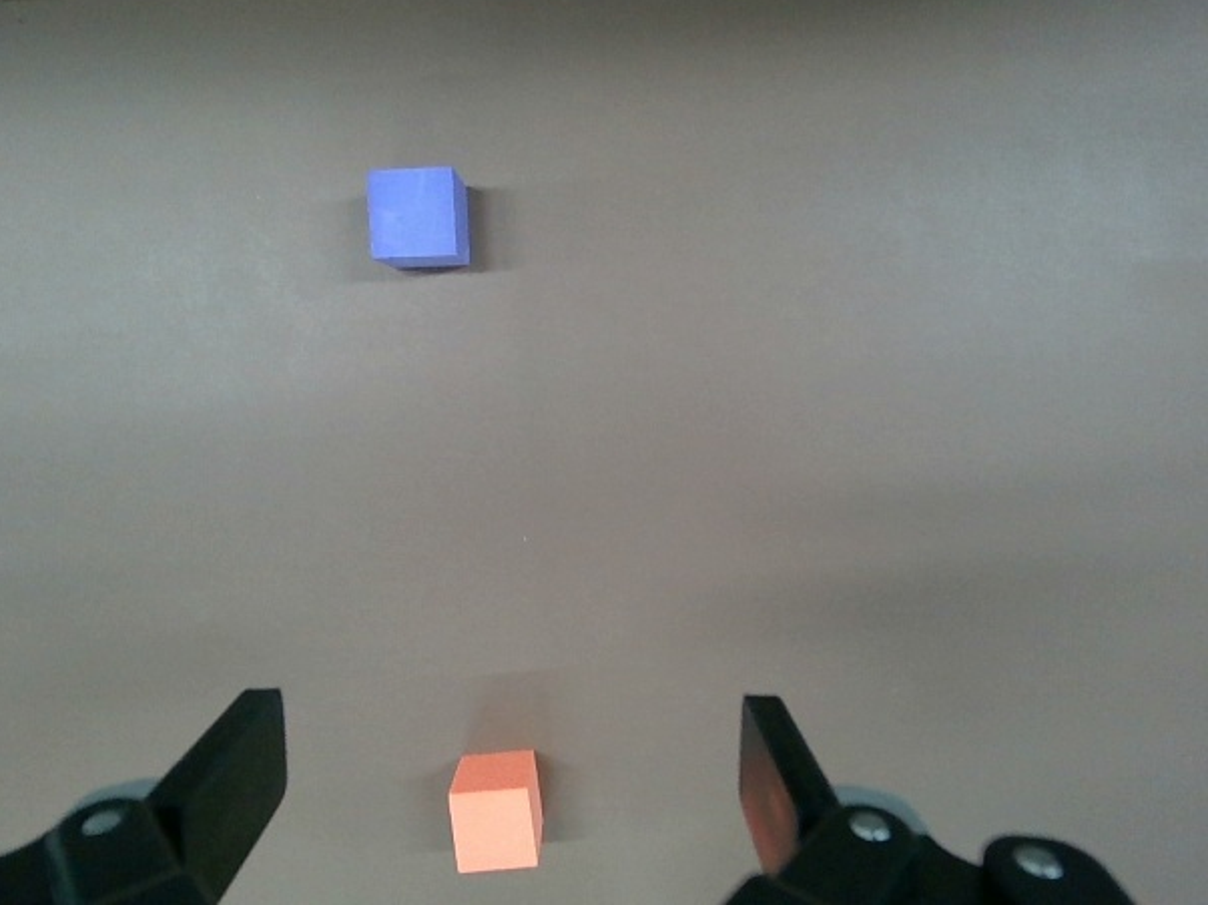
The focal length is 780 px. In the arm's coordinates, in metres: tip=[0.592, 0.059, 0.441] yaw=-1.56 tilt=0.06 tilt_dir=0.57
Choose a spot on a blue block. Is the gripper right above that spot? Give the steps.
Blue block: at (416, 203)
Spot straight below the gripper: (570, 466)
Error right in the picture ≈ -0.100 m
Error up in the picture ≈ 0.188 m
Picture right, in the arm's axes = (cos(yaw), sin(yaw)) = (cos(-1.56), sin(-1.56)) = (0.011, -1.000)
Picture up, in the arm's axes = (-sin(yaw), cos(yaw)) = (1.000, 0.011)
Move = error right × picture right + error up × picture up = -0.100 × (0.011, -1.000) + 0.188 × (1.000, 0.011) = (0.187, 0.102) m
Goal = tip + move = (0.592, 0.059) + (0.187, 0.102) = (0.779, 0.161) m
Length of the move = √(0.187² + 0.102²) = 0.213 m
Lined up (within 0.02 m)? 0.213 ≥ 0.02, so no
